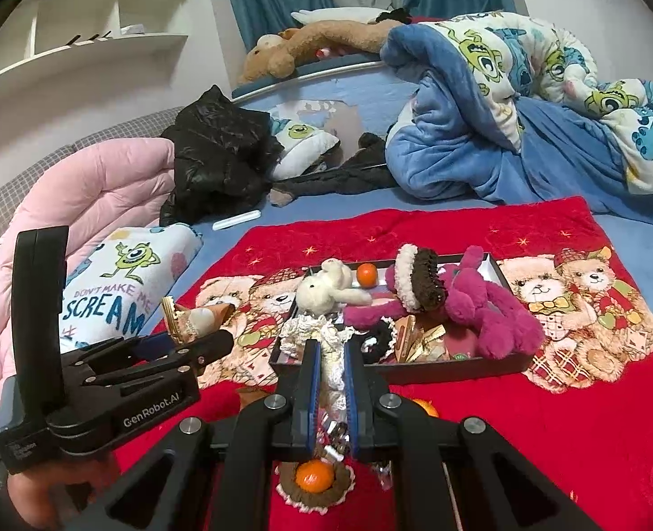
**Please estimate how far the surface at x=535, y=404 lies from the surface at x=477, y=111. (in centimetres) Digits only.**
65.9

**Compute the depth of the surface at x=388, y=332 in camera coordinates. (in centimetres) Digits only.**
30.3

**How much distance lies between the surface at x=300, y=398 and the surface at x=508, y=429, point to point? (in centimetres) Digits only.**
25.5

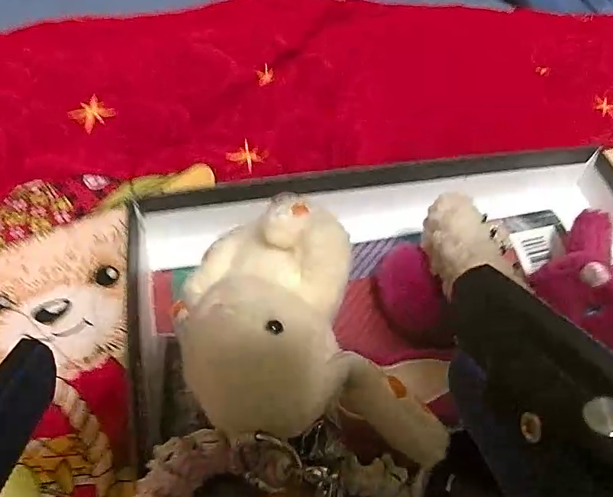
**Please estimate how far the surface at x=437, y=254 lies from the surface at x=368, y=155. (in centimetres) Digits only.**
11.9

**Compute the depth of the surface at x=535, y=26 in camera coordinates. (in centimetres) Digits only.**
42.7

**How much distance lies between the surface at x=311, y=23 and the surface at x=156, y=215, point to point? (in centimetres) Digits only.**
24.1

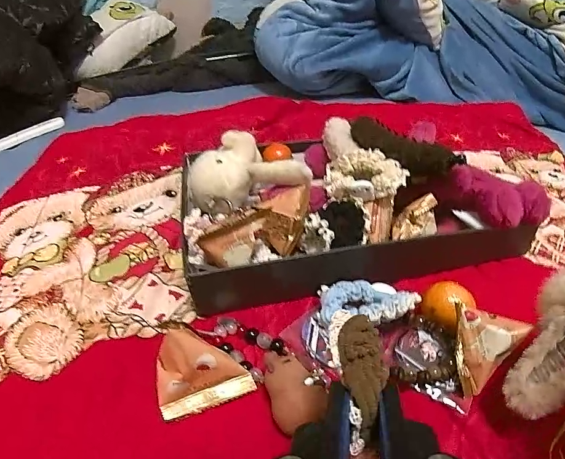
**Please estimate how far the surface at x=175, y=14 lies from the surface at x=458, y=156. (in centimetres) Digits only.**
110.8

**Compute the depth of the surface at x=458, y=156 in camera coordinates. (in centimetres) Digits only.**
28.6

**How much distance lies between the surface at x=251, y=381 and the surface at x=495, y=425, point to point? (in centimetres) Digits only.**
14.9

